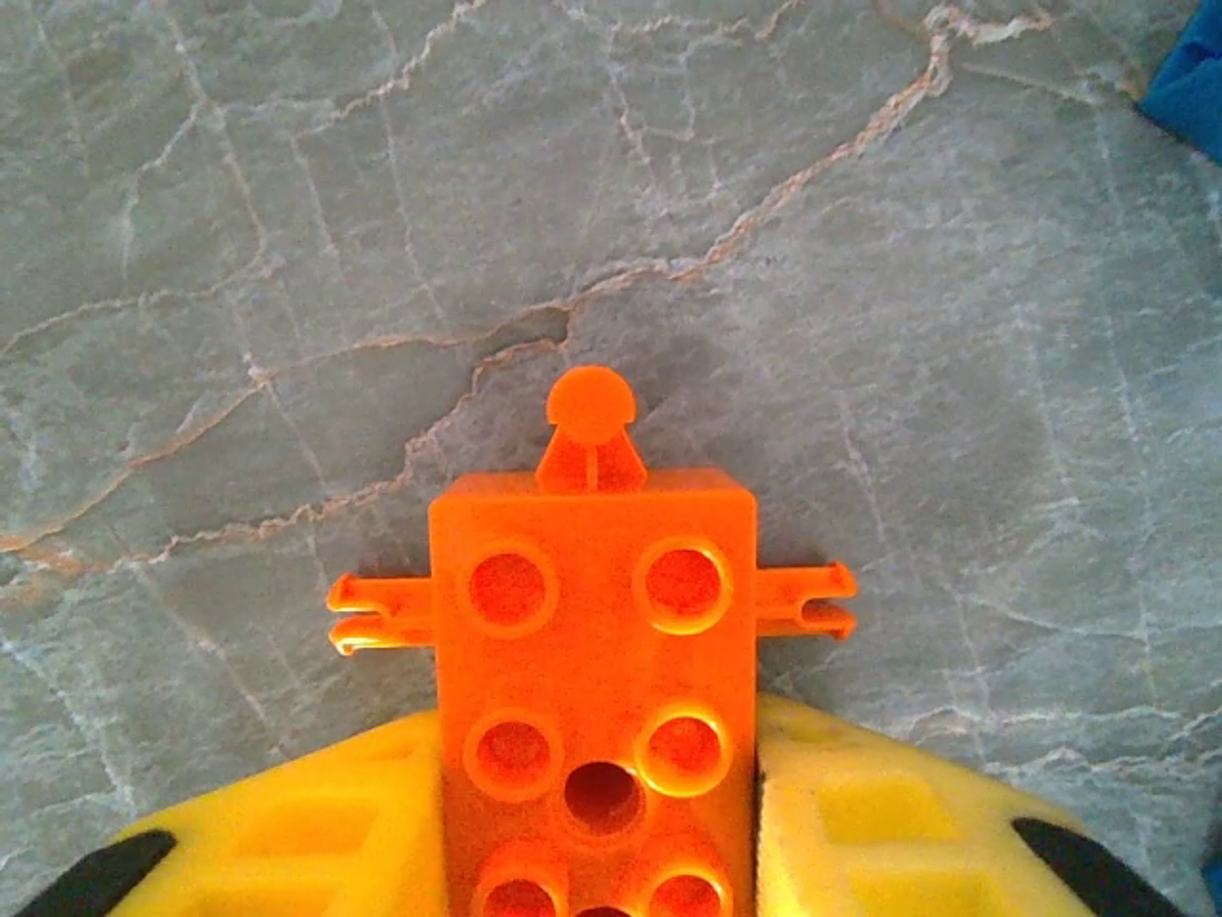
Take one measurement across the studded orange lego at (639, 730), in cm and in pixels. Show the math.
Real size ≈ 4.8 cm
Opposite edges: (434, 505), (751, 854)
Size in pixels = √((751 - 434)² + (854 - 505)²) = 471 px
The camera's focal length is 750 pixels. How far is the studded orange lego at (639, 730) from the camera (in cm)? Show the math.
Depth = focal length × real size / size in pixels = 750 × 4.8 / 471 = 7.6 cm
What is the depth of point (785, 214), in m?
0.088
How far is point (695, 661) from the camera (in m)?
0.073
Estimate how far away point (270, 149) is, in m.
0.085
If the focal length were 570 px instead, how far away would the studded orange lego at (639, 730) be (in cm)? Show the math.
Depth = focal length × real size / size in pixels = 570 × 4.8 / 471 = 5.8 cm
